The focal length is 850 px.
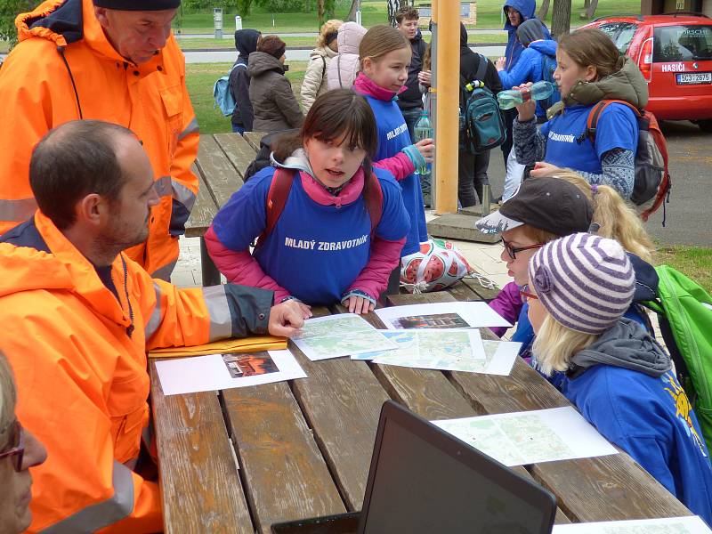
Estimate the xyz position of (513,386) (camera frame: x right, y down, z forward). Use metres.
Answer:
(0.48, 0.37, 2.62)

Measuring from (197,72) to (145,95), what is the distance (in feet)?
65.5

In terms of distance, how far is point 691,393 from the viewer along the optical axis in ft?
8.99

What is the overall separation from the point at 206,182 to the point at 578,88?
7.67ft

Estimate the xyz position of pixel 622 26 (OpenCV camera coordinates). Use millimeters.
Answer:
(3941, -3560, 12578)

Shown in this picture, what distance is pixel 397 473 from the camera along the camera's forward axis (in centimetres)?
171

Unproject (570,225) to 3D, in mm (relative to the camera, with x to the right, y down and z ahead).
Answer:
(762, -147, 3018)

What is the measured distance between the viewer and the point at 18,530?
1.67 meters

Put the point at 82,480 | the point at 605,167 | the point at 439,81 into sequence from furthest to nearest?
1. the point at 439,81
2. the point at 605,167
3. the point at 82,480

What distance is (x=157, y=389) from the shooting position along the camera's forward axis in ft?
8.57

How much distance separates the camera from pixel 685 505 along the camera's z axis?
2.30m

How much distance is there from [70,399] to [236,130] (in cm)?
806

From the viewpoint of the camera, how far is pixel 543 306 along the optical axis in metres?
2.52

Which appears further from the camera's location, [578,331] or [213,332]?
[213,332]

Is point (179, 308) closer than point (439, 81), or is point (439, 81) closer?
point (179, 308)

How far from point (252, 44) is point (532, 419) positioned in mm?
7573

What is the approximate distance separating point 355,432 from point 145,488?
23.2 inches

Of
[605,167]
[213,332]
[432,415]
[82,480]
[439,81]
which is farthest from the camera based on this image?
[439,81]

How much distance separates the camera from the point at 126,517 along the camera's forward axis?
219 centimetres

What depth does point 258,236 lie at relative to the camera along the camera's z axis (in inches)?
135

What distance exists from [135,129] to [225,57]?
24.9 m

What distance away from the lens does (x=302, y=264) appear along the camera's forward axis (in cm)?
336

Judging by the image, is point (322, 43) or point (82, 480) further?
point (322, 43)
